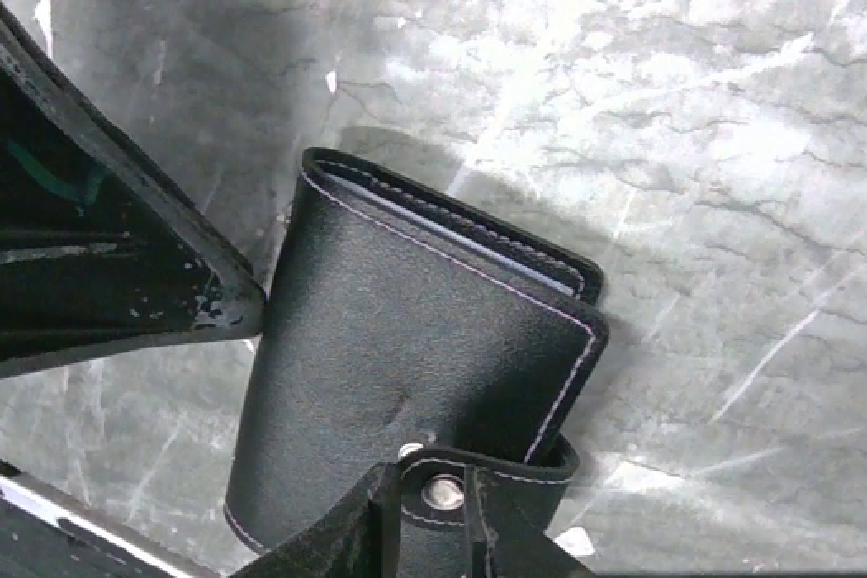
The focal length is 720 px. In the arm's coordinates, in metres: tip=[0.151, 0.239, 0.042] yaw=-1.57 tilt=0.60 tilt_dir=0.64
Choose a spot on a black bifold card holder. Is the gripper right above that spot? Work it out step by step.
Black bifold card holder: at (433, 337)
Going straight down, the gripper lands at: (441, 469)
Error right in the image ≈ -0.005 m
Error up in the image ≈ 0.026 m
Image right, in the arm's axes = (cos(yaw), sin(yaw)) = (cos(-1.57), sin(-1.57)) = (0.001, -1.000)
Image up, in the arm's axes = (-sin(yaw), cos(yaw)) = (1.000, 0.001)
Move = error right × image right + error up × image up = -0.005 × (0.001, -1.000) + 0.026 × (1.000, 0.001) = (0.026, 0.005) m
New position = tip + move = (0.151, 0.239) + (0.026, 0.005) = (0.177, 0.244) m
Length of the move = √(0.026² + 0.005²) = 0.026 m
Lined up (within 0.02 m)? 0.026 ≥ 0.02, so no
